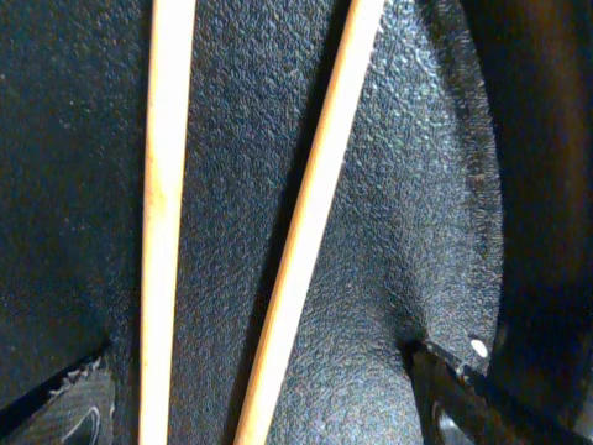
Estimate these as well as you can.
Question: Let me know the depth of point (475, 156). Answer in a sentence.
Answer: Point (475, 156) is at a depth of 3.2 inches.

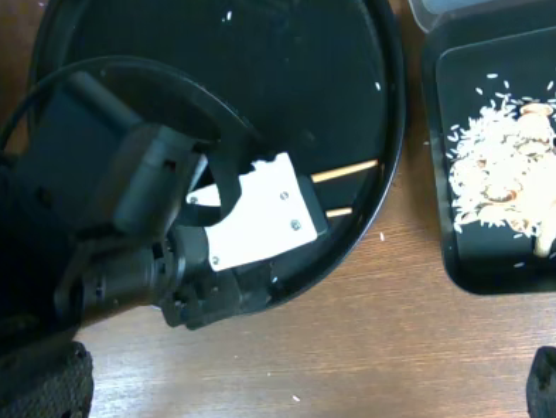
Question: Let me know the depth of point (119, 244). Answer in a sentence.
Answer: Point (119, 244) is at a depth of 8.0 inches.

